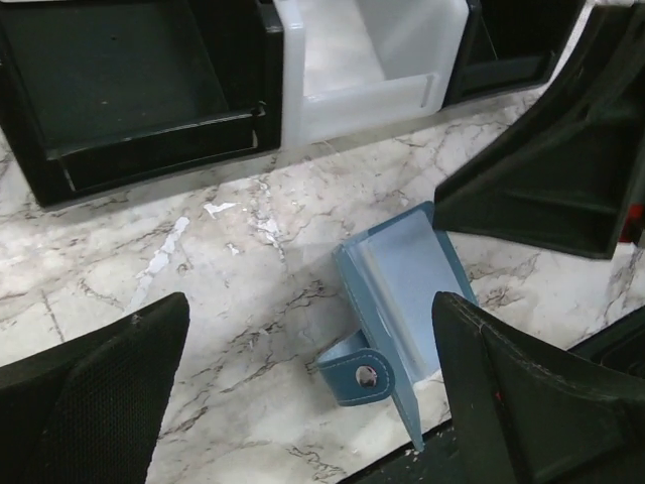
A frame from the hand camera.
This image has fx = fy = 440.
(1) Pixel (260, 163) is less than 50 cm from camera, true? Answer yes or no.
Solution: yes
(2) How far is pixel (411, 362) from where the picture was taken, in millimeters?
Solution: 269 mm
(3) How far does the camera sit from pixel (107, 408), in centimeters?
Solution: 9.4 cm
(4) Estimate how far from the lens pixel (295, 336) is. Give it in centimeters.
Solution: 26.0 cm
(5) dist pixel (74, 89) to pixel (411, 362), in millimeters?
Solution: 245 mm
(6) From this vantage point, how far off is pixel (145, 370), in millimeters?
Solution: 114 mm
